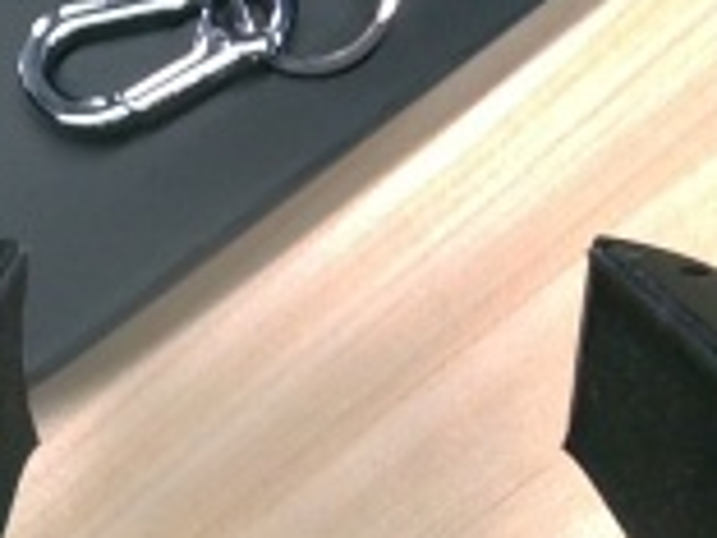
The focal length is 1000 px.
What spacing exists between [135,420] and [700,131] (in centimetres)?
11.7

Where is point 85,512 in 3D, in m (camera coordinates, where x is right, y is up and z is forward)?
(-0.046, -0.041, 0.164)

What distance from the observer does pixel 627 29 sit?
0.635 feet

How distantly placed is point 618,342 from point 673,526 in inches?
0.67

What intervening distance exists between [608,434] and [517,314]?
0.281 ft

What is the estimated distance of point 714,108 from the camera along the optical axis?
0.20 metres

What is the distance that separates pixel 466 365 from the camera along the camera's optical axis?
18.2 cm

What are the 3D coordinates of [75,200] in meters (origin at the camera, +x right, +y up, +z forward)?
(-0.049, 0.012, 0.167)

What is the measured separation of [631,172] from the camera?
7.55 inches

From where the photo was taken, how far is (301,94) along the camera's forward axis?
17.7 cm

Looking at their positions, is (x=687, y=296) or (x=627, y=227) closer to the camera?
(x=687, y=296)

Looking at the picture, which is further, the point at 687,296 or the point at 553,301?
the point at 553,301

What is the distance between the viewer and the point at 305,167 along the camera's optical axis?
6.95 inches

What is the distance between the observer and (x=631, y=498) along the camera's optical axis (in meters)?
0.10

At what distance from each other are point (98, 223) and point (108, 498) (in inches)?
1.85

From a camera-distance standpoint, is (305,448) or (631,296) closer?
(631,296)

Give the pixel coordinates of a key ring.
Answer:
(199,43)

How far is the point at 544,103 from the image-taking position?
0.618 ft
